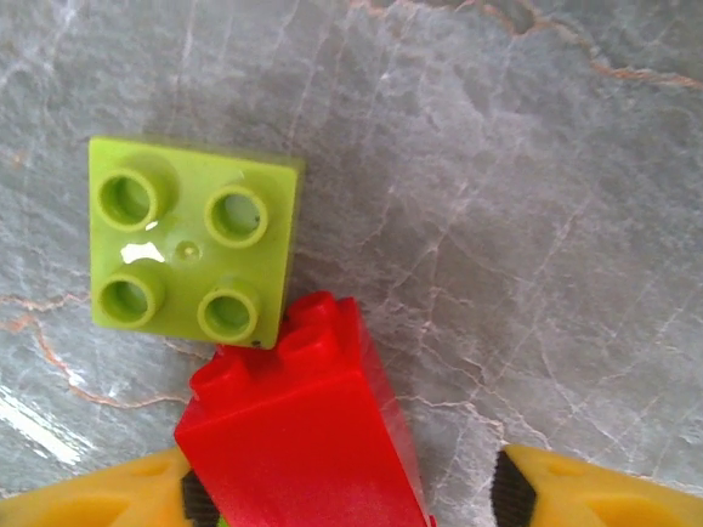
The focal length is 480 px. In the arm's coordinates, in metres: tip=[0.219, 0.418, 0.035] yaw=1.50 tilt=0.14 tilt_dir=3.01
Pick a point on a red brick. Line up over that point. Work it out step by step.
Red brick: pixel (302, 462)
Where the gripper would land: (356, 465)
Gap right in the image ≈ -0.008 m
Gap up in the image ≈ 0.012 m
Image right, in the arm's axes = (cos(yaw), sin(yaw)) = (cos(1.50), sin(1.50)) = (0.071, 0.997)
Image up, in the arm's axes = (-sin(yaw), cos(yaw)) = (-0.997, 0.071)
Move = gap right · image right + gap up · image up = -0.008 · (0.071, 0.997) + 0.012 · (-0.997, 0.071) = (-0.013, -0.007) m
New position = tip + move = (0.219, 0.418) + (-0.013, -0.007) = (0.206, 0.411) m
Length of the move = √((-0.013)² + (-0.007)²) = 0.015 m
Lined up already (within 0.02 m)? 0.015 < 0.02, so yes
